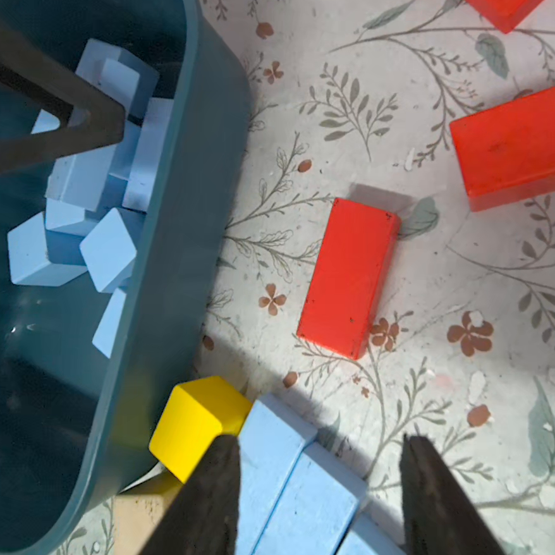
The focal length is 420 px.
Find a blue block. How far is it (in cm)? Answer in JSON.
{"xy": [322, 492], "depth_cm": 17.2}
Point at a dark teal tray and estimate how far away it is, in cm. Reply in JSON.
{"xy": [11, 424], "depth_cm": 23.7}
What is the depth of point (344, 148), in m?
0.210
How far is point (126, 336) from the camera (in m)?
0.158
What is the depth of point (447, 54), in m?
0.199
